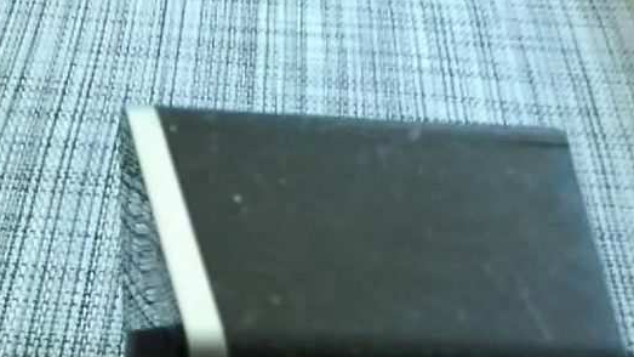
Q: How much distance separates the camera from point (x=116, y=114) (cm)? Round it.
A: 30 cm or so.
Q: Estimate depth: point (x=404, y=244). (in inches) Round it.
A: Roughly 6 in from the viewpoint.
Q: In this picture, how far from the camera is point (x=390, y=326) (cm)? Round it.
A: Looks like 14 cm.
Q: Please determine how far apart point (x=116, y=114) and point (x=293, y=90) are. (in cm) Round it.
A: Around 6 cm, point to point.
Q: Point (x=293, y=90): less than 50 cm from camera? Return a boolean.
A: True
